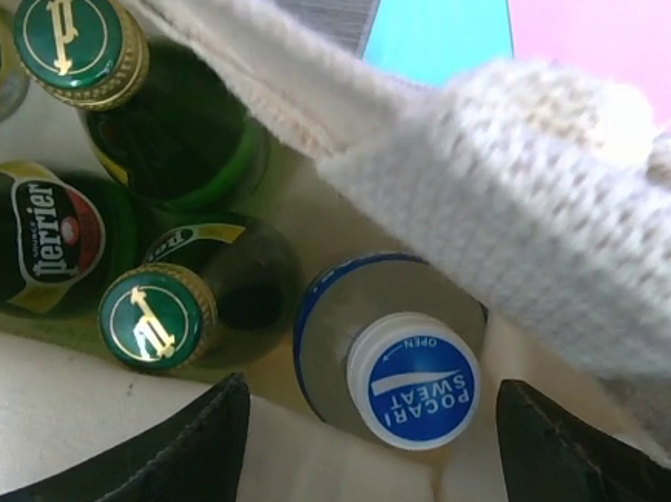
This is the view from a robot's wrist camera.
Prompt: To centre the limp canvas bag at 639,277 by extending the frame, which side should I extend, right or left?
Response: right

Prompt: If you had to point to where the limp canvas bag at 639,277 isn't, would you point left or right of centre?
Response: left

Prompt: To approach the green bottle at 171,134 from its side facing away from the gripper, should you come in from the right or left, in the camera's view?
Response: left

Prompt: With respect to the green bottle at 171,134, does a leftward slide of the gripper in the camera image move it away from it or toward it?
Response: toward it

